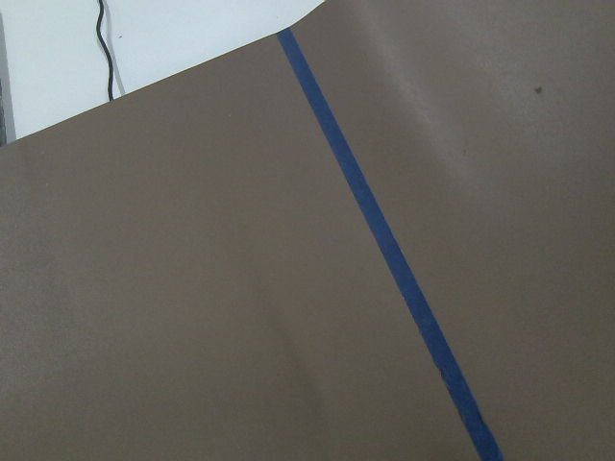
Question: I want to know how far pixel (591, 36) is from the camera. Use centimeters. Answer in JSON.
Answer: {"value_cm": 27.8}

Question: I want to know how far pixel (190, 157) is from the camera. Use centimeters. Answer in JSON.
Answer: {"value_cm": 28.9}

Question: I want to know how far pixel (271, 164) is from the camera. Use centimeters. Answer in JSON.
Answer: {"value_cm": 27.9}

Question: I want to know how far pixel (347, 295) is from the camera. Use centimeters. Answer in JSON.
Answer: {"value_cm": 24.7}

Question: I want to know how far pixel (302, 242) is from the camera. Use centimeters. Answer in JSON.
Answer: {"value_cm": 26.1}

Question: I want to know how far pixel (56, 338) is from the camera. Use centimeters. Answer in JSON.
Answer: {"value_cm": 26.5}

